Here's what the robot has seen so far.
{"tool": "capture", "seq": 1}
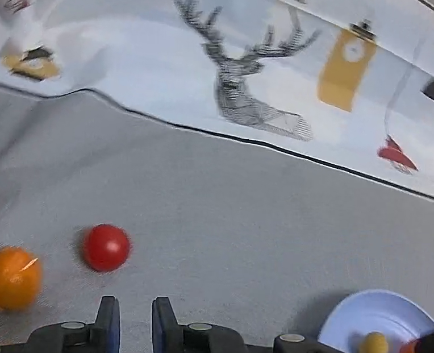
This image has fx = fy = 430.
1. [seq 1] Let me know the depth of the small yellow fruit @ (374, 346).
Approx. 31.5 centimeters.
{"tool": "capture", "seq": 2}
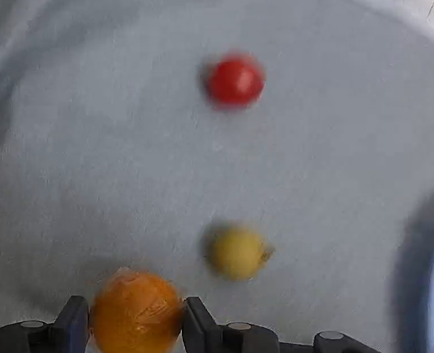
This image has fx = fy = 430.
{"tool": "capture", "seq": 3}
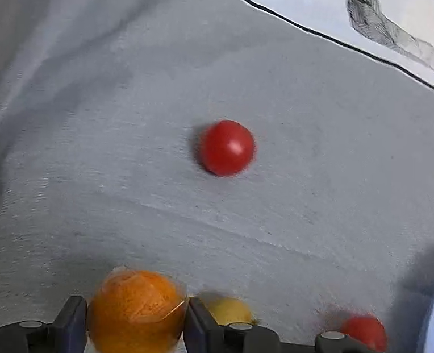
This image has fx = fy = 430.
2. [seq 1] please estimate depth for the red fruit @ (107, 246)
Approx. 26.8 centimeters.
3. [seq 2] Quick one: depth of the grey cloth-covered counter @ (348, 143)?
Approx. 28.2 centimeters.
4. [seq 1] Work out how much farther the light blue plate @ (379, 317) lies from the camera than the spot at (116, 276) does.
Approx. 7.4 centimeters.
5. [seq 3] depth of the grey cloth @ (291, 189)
Approx. 27.2 centimeters.
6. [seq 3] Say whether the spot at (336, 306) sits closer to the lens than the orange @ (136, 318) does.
No.
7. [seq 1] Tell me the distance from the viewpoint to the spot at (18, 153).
Approx. 30.3 centimeters.
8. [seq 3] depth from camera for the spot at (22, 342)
Approx. 8.3 centimeters.
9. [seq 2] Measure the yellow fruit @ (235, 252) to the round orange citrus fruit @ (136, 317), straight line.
Approx. 7.8 centimeters.
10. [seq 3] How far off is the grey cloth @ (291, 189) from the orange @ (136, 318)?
Approx. 16.2 centimeters.
